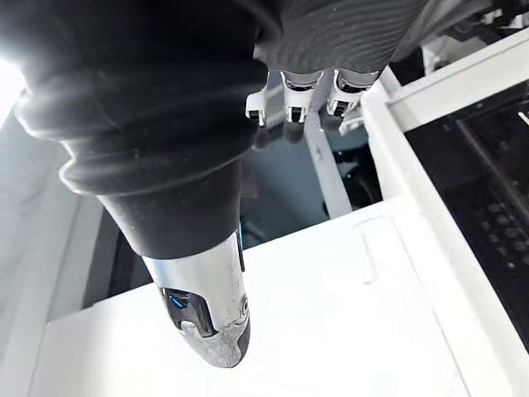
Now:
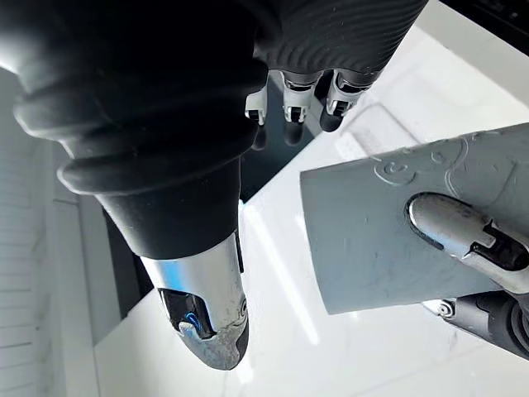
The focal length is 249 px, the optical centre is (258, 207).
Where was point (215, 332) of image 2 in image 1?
on the gripper
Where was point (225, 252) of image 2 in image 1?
on the gripper
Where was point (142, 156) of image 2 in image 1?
on the gripper
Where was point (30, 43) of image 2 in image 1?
on the gripper
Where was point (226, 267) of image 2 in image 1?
on the gripper
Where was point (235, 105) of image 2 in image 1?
on the gripper
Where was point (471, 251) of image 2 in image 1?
out of view
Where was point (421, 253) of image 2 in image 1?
out of view
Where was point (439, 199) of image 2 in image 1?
out of view
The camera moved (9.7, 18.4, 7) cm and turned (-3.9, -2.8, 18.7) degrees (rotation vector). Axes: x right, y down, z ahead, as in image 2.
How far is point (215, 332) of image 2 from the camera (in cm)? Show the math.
Same point in image 1: it moves with the camera, so can't triangulate
Depth by eye ≈ 7.5 cm
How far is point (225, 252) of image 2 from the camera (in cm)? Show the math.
Same point in image 1: it moves with the camera, so can't triangulate
Depth by eye ≈ 7.2 cm
